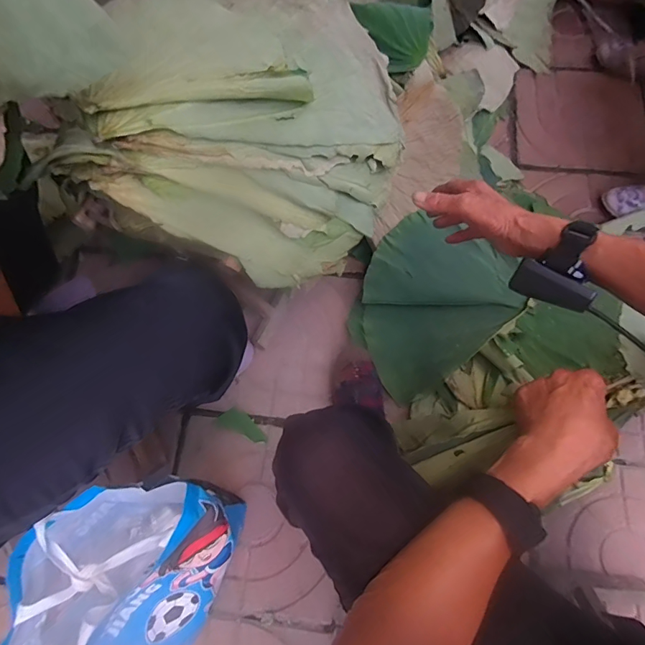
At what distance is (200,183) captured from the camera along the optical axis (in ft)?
1.638

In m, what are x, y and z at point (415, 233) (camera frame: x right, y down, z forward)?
(0.181, -0.174, 0.833)

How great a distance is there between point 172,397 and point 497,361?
1.784ft

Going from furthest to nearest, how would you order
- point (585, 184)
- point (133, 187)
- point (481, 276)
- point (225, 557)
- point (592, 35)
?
1. point (592, 35)
2. point (585, 184)
3. point (481, 276)
4. point (225, 557)
5. point (133, 187)

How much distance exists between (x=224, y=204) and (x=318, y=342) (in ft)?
1.210

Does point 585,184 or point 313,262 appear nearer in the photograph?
point 313,262

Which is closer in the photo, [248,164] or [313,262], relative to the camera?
[248,164]

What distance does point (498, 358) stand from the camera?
0.738m

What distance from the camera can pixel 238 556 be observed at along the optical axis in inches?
27.84

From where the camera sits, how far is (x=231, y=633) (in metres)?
0.662

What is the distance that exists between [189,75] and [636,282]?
50.6 centimetres

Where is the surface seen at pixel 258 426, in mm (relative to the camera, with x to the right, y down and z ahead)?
(-118, 191, 789)

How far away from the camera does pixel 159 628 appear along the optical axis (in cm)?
58.0

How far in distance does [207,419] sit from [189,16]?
2.044ft

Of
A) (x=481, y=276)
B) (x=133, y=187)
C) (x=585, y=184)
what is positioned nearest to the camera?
(x=133, y=187)

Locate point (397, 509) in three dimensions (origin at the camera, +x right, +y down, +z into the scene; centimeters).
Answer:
(5.7, 14.2, 32.6)

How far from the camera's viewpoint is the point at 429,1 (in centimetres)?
91.2

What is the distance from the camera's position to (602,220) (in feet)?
2.936

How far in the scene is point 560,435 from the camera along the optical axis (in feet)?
1.090

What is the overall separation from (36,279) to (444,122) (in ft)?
2.719

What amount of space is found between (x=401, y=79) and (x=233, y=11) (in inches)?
16.80

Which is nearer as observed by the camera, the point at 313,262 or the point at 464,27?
the point at 313,262

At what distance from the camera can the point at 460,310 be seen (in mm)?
768
